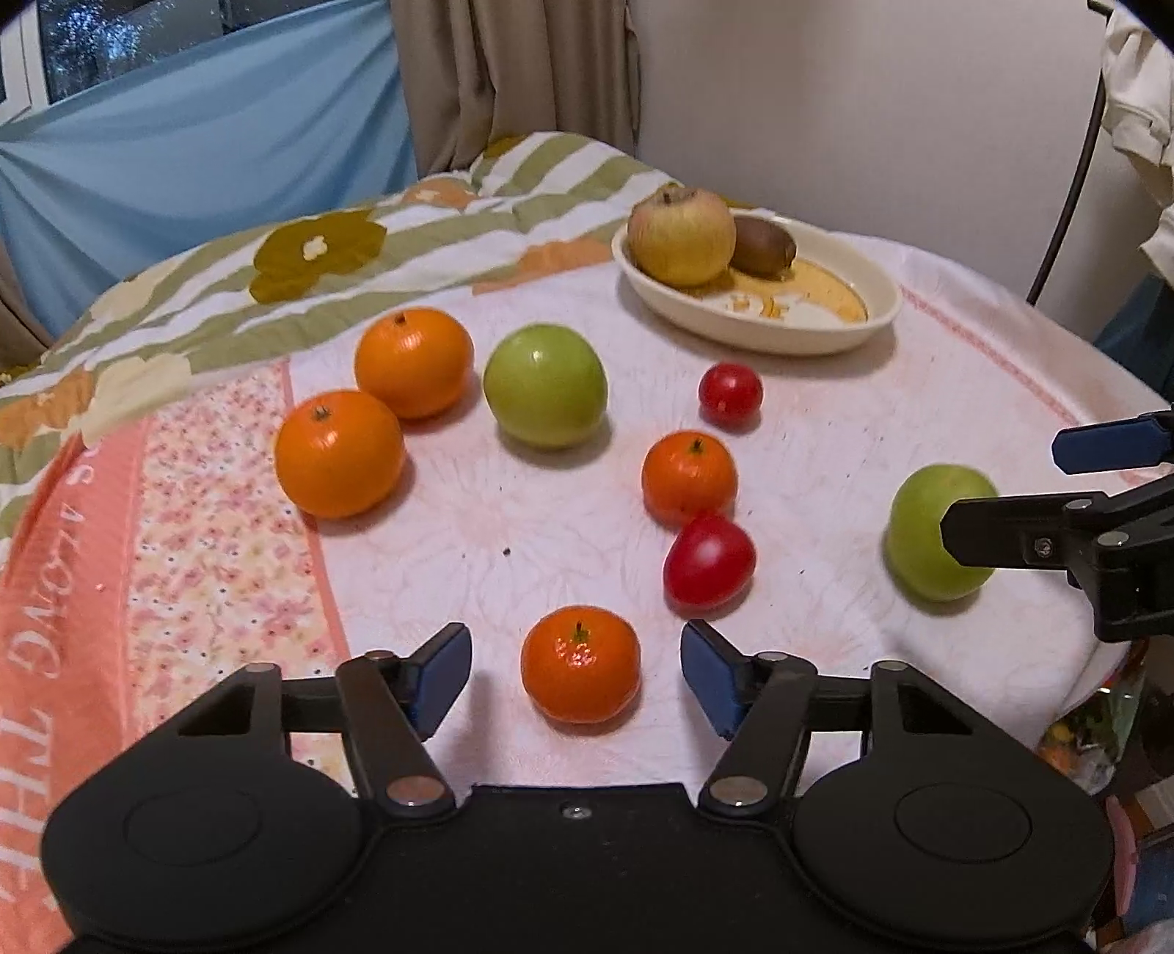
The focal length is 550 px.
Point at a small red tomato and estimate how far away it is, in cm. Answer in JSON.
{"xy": [711, 561], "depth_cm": 18.1}
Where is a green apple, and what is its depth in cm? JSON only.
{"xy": [544, 379], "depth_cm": 21.7}
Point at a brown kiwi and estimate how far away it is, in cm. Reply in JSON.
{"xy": [764, 253], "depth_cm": 33.7}
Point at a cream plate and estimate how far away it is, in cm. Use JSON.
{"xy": [805, 329], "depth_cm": 25.6}
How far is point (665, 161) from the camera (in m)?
1.264
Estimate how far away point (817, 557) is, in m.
0.204
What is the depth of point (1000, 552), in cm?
11.5
